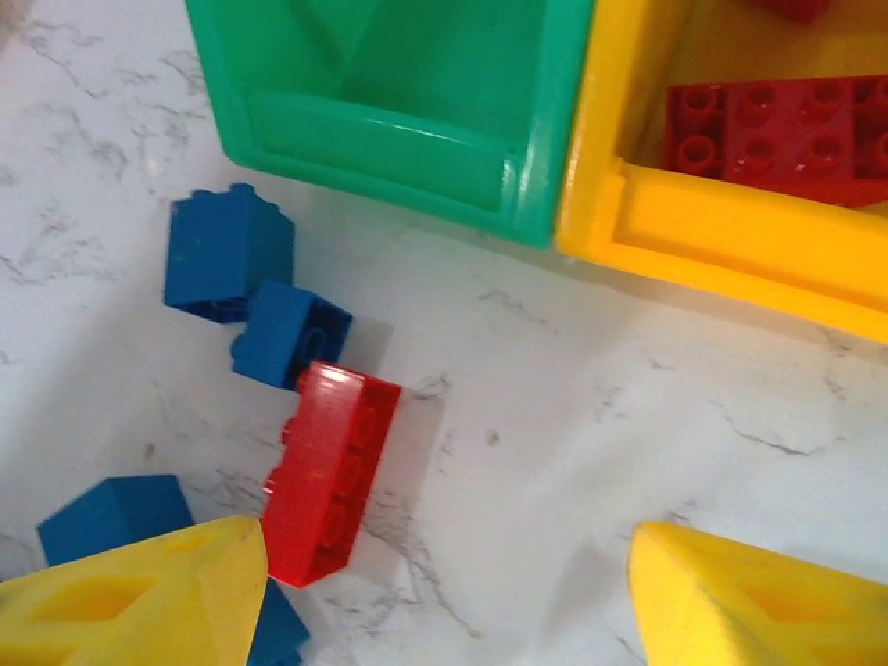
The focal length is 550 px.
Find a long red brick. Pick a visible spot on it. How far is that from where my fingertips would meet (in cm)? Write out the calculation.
Where the fingertips would meet: pixel (447, 548), depth ~ 9.3 cm
Long red brick: pixel (329, 472), depth ~ 15.7 cm
Ahead = object depth - fingertip depth = 15.7 - 9.3 = 6.4 cm
Right of the fingertips ~ -3.4 cm
Down from the fingertips ~ 0.3 cm
Total distance = sqrt(ahead**2 + right**2 + down**2) = sqrt(6.4**2 + (-3.4)**2 + 0.3**2) = 7.3 cm
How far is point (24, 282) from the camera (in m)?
0.247
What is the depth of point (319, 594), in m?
0.183
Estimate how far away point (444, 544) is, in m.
0.176
